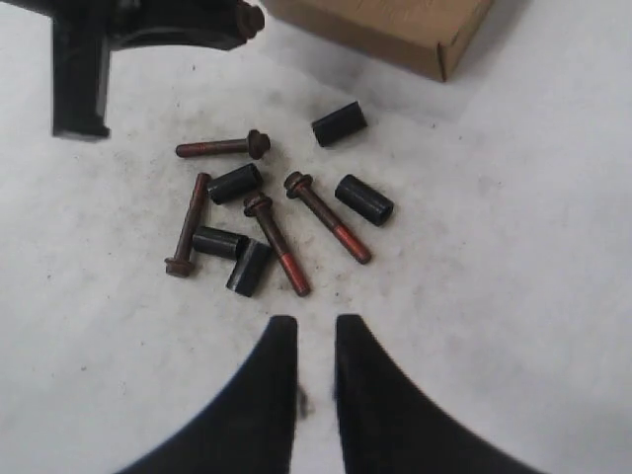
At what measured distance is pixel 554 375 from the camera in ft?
0.815

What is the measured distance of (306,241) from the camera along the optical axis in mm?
310

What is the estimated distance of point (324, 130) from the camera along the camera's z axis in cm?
31.3

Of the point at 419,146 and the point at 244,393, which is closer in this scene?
the point at 244,393

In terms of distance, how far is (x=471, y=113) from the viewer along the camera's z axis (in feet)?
0.991

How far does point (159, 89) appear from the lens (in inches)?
15.16

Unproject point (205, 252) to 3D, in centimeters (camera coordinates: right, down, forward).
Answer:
(-7.3, 2.5, 31.8)

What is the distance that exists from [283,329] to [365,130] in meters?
0.233

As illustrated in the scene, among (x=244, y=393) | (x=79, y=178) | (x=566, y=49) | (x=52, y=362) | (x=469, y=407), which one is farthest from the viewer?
(x=79, y=178)

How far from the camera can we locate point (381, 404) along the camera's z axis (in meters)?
0.077

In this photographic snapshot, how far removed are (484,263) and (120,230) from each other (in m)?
0.253

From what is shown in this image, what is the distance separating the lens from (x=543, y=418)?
9.61 inches

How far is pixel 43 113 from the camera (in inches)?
16.41

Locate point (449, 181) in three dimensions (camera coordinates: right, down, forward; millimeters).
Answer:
(81, -21, 294)

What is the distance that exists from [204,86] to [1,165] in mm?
196

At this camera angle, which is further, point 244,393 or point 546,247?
point 546,247

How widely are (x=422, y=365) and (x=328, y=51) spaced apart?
0.725 ft

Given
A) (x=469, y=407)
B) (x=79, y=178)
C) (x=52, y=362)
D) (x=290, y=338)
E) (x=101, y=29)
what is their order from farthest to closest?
1. (x=79, y=178)
2. (x=52, y=362)
3. (x=469, y=407)
4. (x=101, y=29)
5. (x=290, y=338)

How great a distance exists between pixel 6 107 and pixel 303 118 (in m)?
0.286

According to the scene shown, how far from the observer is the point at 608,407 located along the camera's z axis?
0.778ft

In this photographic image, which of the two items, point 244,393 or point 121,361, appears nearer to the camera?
point 244,393

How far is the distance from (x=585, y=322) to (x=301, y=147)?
19.7 cm

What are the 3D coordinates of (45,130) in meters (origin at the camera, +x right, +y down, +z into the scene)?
(-0.228, -0.071, 0.410)
